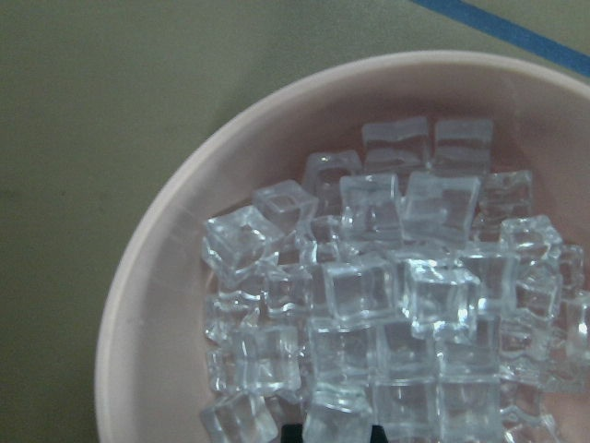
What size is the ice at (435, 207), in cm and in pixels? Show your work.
Actual size: about 2.6 cm
Edge pixels: (404, 203), (473, 213)
Apparent size = sqrt((473 - 404)^2 + (213 - 203)^2) = 70 px
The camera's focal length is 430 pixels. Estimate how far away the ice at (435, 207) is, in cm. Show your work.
Depth = focal length * actual size / apparent size = 430 * 2.6 / 70 = 16.0 cm
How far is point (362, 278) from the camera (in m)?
0.162
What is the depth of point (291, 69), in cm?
21.6
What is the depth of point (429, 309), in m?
0.158
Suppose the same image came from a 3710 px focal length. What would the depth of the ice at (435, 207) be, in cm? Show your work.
Depth = focal length * actual size / apparent size = 3710 * 2.6 / 70 = 137.8 cm
